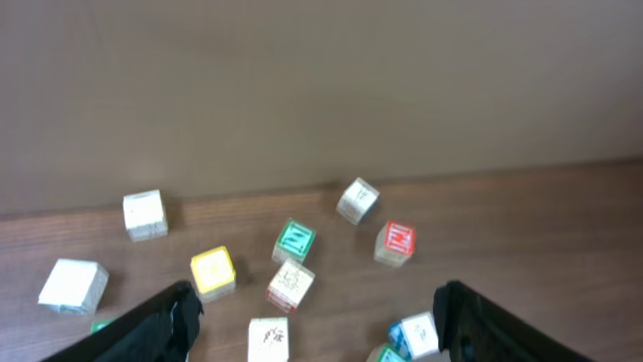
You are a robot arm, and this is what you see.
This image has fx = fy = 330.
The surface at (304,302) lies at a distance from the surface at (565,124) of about 38.6 cm.
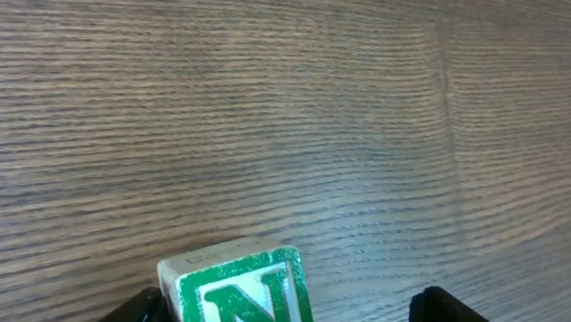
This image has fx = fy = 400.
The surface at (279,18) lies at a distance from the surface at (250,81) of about 2.6 cm.
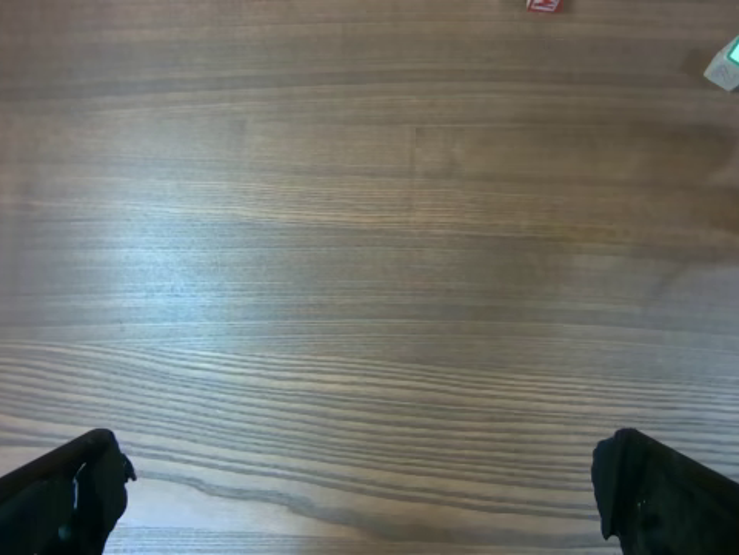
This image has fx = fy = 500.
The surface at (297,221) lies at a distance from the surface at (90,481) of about 39.6 cm.
